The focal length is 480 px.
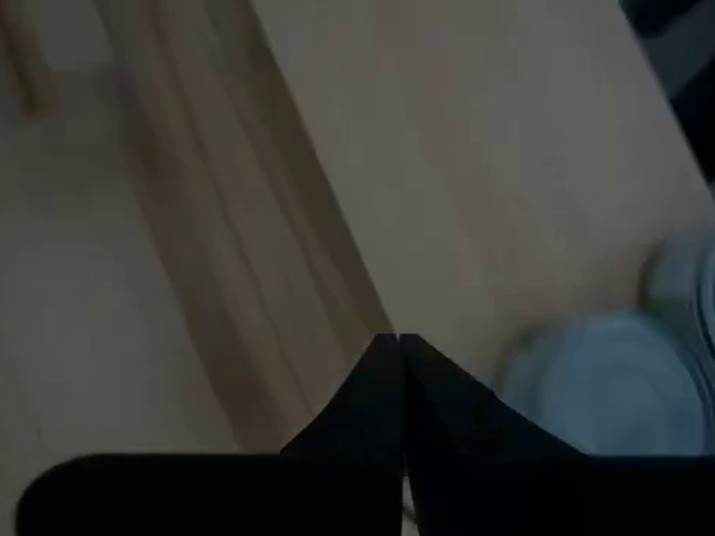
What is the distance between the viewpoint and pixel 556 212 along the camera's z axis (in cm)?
22.5

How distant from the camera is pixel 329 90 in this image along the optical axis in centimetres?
20.4

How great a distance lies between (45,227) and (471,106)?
0.259m

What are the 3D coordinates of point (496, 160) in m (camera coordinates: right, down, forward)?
(0.063, -0.049, 0.221)

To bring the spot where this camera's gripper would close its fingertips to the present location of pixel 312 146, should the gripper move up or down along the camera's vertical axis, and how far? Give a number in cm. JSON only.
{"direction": "up", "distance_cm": 6.9}

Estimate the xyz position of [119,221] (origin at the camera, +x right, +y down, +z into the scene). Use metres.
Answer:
(-0.151, -0.030, 0.306)

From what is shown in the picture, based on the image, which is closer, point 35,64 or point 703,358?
point 703,358

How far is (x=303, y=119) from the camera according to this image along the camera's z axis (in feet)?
0.652

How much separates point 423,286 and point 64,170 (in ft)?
0.806

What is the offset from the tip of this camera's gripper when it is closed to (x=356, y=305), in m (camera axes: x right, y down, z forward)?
(-0.011, 0.008, 0.231)

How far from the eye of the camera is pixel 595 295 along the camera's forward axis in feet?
0.730

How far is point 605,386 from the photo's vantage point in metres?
0.177

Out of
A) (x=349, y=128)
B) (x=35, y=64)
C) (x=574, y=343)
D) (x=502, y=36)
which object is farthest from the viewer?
(x=35, y=64)

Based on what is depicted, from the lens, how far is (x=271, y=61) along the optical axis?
0.661 feet

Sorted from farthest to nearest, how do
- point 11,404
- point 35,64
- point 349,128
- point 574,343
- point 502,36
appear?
1. point 35,64
2. point 11,404
3. point 502,36
4. point 349,128
5. point 574,343

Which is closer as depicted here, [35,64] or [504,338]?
[504,338]

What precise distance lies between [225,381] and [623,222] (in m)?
0.244

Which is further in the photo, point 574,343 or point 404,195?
point 404,195

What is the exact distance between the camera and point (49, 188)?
29.8 centimetres

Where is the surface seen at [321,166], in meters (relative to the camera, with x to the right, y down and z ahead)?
(-0.015, -0.041, 0.197)

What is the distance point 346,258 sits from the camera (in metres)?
0.344

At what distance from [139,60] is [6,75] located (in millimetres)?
80

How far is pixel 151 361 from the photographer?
297mm

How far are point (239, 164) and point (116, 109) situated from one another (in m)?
0.086

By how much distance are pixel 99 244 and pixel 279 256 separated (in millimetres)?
113

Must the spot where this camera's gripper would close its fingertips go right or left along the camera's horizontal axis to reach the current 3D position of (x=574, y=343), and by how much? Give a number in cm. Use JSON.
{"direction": "right", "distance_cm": 7.0}

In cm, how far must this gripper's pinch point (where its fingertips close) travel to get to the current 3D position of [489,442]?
4.9
